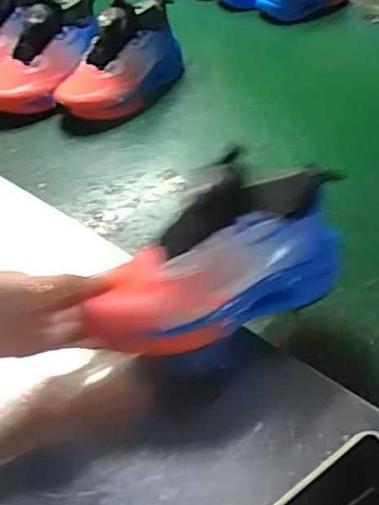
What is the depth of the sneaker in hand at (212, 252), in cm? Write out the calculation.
Endpoints: (321, 168), (143, 354)
Real size: about 20.4 cm
Apparent size = sqrt((321 - 143)^2 + (354 - 168)^2) = 257 px
Focal length: about 580 px
Depth = focal length * real size / apparent size = 580 * 20.4 / 257 = 46.0 cm
